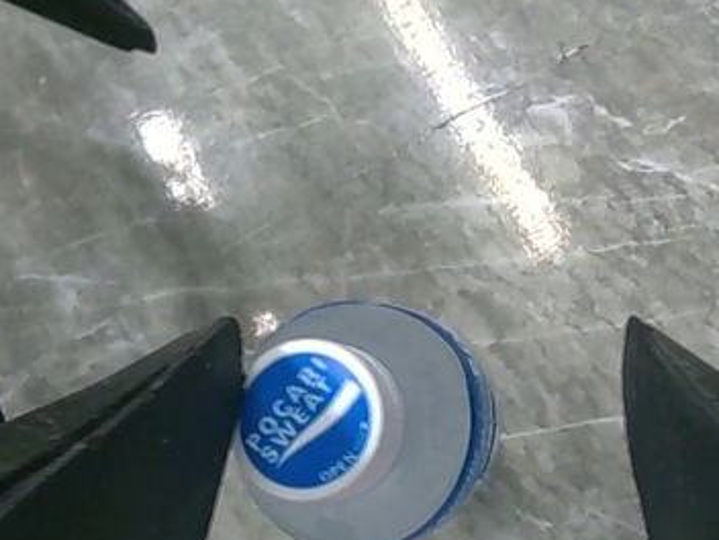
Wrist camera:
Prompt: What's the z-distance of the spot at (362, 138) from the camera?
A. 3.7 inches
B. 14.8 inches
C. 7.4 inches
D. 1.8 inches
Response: B

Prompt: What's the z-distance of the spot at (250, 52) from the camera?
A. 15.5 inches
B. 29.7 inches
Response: A

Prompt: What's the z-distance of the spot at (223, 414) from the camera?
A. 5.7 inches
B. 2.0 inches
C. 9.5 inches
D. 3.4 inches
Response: A

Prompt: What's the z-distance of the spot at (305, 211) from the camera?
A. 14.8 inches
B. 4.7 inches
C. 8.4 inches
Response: A

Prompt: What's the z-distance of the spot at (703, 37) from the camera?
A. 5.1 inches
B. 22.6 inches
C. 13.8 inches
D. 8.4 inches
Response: C

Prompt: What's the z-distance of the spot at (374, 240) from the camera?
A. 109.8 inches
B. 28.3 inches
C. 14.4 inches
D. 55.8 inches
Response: C

